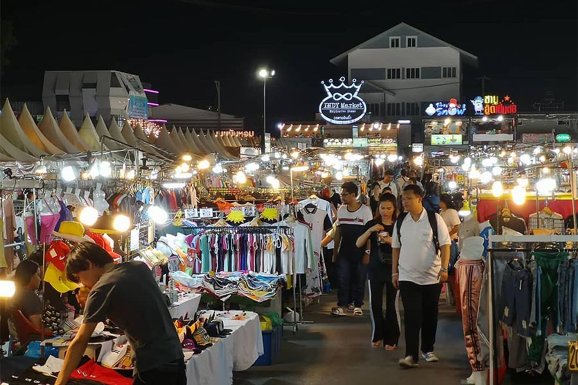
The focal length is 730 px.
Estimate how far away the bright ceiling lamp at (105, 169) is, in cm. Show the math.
Edges: (105, 160), (105, 177)
Physical size ≈ 24.4 cm
Size in pixels = 177 − 160 = 17 px
Depth = focal length × physical size / size in pixels = 730 × 24.4 / 17 = 1047.8 cm
